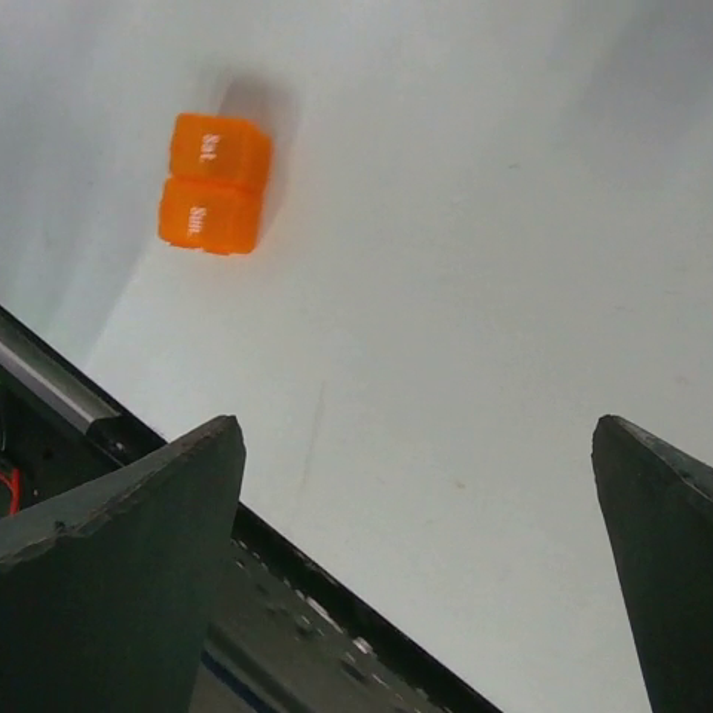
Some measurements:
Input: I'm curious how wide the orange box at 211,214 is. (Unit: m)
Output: Around 0.029 meters, I'd say.
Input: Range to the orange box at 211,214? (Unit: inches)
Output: Somewhere near 11.0 inches.
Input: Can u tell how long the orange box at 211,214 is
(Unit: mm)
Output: It comes to about 43 millimeters.
